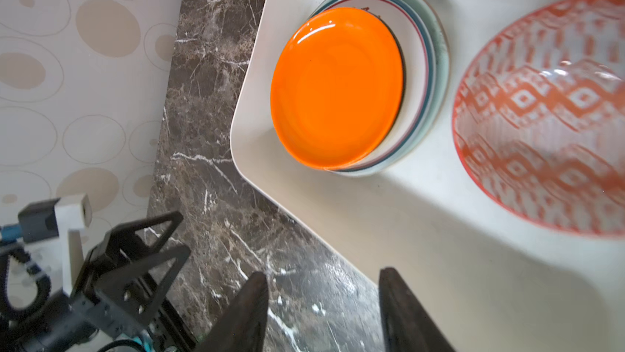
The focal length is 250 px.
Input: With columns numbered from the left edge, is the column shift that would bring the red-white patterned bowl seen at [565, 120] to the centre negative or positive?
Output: negative
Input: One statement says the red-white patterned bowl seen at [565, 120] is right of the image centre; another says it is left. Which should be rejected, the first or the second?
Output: the second
